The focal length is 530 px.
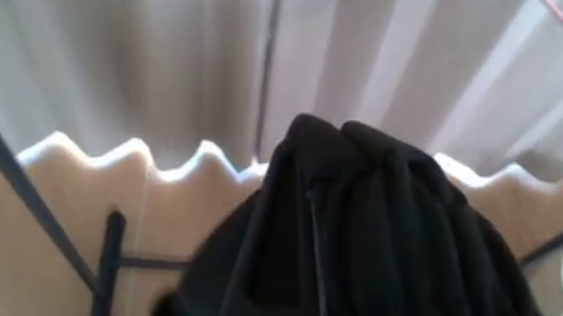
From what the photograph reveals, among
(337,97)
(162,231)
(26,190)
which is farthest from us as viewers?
(162,231)

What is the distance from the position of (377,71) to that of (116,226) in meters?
0.700

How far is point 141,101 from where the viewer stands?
1096 millimetres

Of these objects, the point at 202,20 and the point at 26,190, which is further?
the point at 202,20

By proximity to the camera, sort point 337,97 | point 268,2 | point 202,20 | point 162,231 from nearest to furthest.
point 268,2, point 202,20, point 337,97, point 162,231

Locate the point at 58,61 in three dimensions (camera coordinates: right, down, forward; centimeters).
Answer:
(-42.0, -18.2, 100.4)

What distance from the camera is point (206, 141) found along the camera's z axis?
51.69 inches

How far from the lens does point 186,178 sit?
1.349 meters

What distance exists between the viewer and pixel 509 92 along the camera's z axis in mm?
1131

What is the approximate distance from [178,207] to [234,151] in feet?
0.680

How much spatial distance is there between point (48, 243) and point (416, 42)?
3.053 ft

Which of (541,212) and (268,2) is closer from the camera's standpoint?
(268,2)

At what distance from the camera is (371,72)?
1012mm

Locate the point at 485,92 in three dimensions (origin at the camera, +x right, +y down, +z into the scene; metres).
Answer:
(0.435, -0.141, 1.122)

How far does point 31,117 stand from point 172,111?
1.134 feet

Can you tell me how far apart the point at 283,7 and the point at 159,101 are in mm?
374

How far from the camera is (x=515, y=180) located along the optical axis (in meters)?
1.452

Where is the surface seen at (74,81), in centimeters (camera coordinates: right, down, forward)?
(-40.8, -15.3, 105.1)

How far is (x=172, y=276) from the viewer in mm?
1221

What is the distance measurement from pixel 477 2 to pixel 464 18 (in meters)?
0.043

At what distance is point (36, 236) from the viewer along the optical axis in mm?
1239

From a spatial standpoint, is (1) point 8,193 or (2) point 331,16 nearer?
(2) point 331,16

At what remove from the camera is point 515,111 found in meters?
1.165
